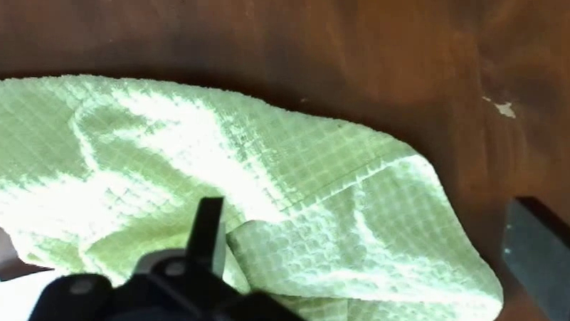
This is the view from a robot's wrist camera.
[request] Let me know the depth of the white sheet at column 13, row 306. I need it in m. Digits only.
[reply] 0.476
[request] From the camera's point of view, is point column 433, row 6 more than 0.2 meters away?
[reply] Yes
[request] Are the camera and the towel at column 208, row 160 separated by more than 0.14 meters?
[reply] Yes
[request] Estimate the camera's range to point column 514, row 90. I need it in m. Digits only.
[reply] 0.310
[request] What's the 3D distance point column 409, row 65 to the white sheet at column 13, row 306? I need it in m. Digits only.
[reply] 0.411
[request] Point column 409, row 65 nearer to the lens than point column 167, row 211?
[reply] Yes
